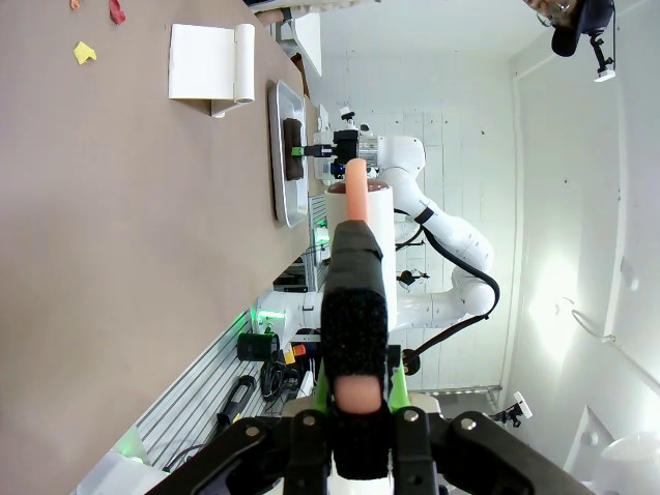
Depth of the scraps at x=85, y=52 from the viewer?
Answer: It's about 248 mm away.
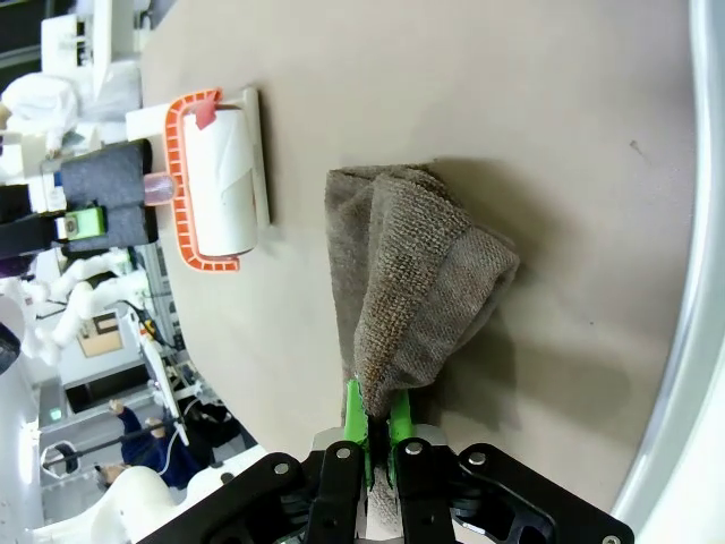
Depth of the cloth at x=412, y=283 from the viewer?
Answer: It's about 121 mm away.
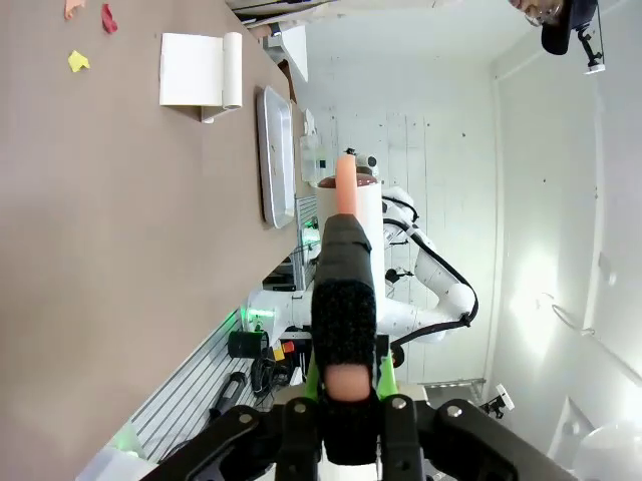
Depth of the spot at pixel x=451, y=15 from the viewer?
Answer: It's about 2770 mm away.
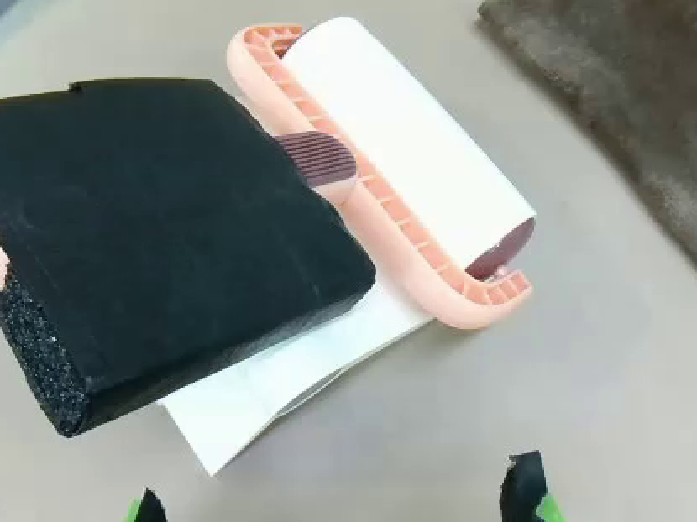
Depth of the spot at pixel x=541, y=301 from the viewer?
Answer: It's about 240 mm away.
